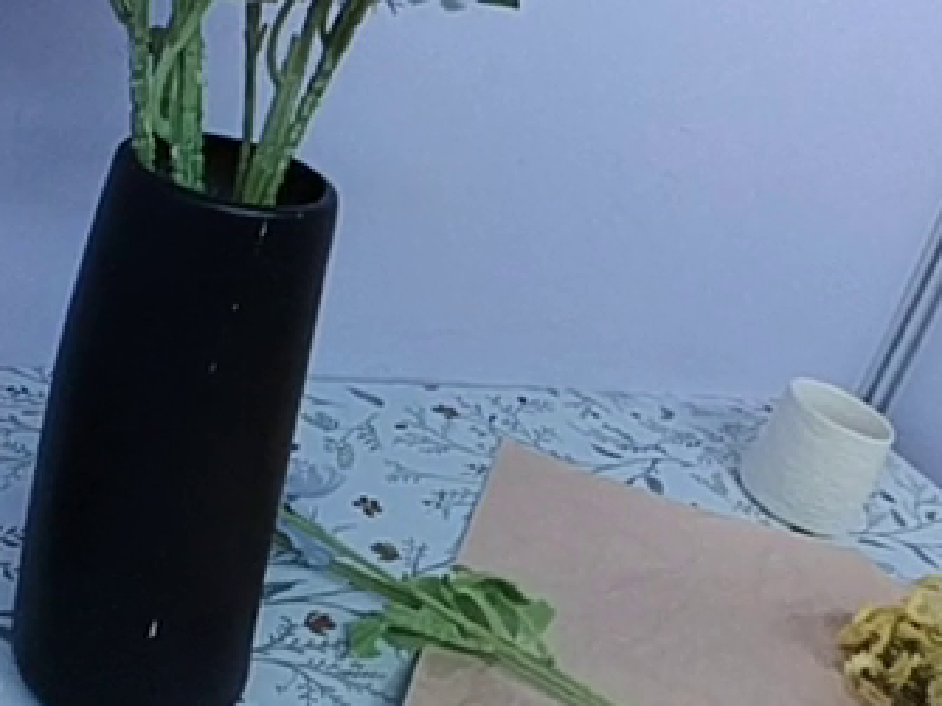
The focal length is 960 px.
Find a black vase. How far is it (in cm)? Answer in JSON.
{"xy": [172, 414], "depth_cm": 27.5}
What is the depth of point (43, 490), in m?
0.30
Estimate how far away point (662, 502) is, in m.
0.63
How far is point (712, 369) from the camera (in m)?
0.83
